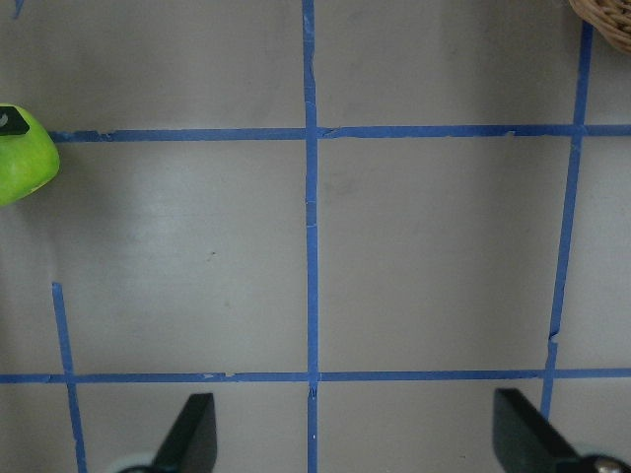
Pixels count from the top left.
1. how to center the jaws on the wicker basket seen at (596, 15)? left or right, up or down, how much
right: 7.2 inches; up: 7.8 inches
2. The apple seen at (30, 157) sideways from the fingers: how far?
left: 9.4 inches
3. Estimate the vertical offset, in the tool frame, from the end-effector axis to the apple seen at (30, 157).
up: 4.0 inches
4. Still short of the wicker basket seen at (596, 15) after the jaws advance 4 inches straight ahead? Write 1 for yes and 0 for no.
1
